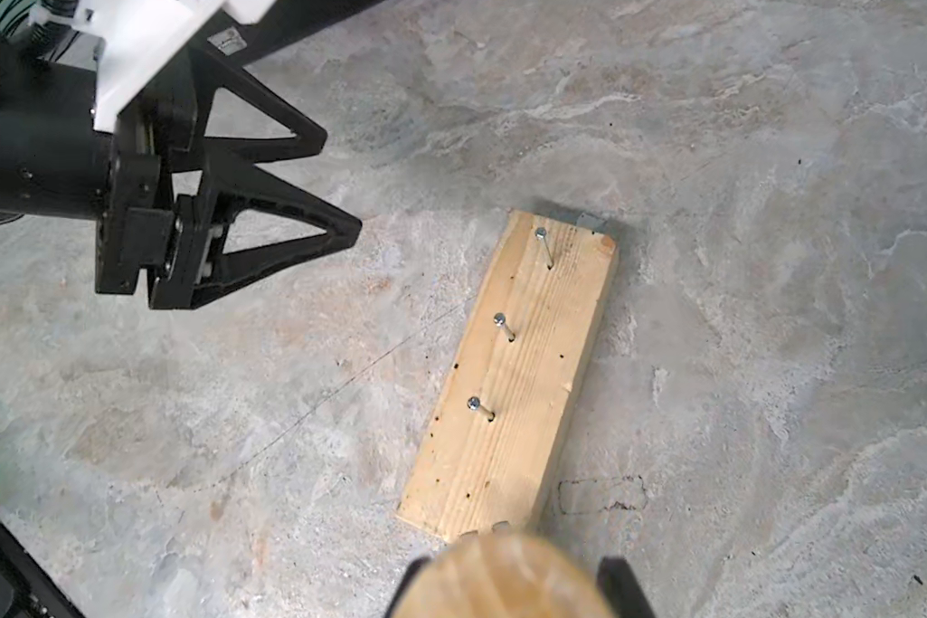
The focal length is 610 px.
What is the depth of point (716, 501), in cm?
38.1
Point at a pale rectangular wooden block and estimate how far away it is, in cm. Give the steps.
Location: (484, 463)
Edges: (454, 362), (572, 404)
Apparent size = √((572 − 454)² + (404 − 362)²) = 125 px
Real size ≈ 7.9 cm
Depth = focal length × real size / apparent size = 610 × 7.9 / 125 = 38.6 cm
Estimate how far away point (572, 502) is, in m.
0.39
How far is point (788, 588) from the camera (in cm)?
35.9
